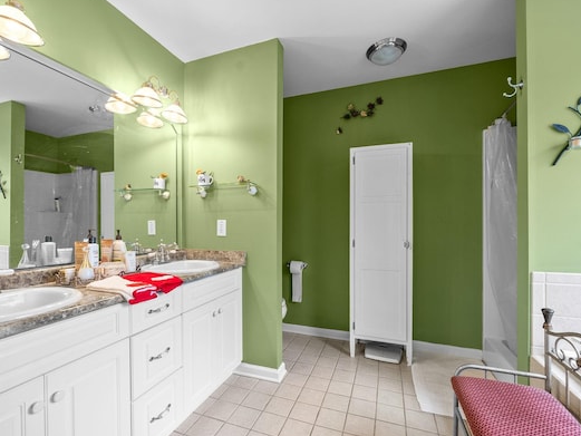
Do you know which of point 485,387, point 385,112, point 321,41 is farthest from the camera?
point 385,112

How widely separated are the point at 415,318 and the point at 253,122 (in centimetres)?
230

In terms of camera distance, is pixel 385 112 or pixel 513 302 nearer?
pixel 513 302

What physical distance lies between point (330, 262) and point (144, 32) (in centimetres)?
255

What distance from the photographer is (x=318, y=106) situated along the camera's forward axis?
301 centimetres

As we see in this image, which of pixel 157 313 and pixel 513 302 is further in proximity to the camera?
pixel 513 302

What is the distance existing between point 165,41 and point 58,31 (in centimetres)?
82

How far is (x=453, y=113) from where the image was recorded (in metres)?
2.59

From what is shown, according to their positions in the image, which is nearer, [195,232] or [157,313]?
[157,313]

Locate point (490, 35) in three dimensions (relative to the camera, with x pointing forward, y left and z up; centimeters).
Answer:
(216, -148, 136)

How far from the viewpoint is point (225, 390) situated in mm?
1948

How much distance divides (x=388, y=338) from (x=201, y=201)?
2.00 metres

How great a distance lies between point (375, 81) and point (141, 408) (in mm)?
3130

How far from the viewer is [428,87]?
2.65 meters

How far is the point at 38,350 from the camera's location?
85 centimetres

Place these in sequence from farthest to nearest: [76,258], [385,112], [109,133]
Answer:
[385,112]
[109,133]
[76,258]

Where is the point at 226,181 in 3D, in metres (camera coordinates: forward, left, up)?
(2.21, 0.52, 0.30)

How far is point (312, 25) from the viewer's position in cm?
199

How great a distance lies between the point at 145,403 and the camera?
4.06 ft

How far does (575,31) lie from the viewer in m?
1.50

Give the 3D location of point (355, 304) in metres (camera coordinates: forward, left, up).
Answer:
(2.53, -0.58, -0.79)

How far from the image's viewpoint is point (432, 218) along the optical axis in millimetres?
2633

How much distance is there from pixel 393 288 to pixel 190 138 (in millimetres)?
2185
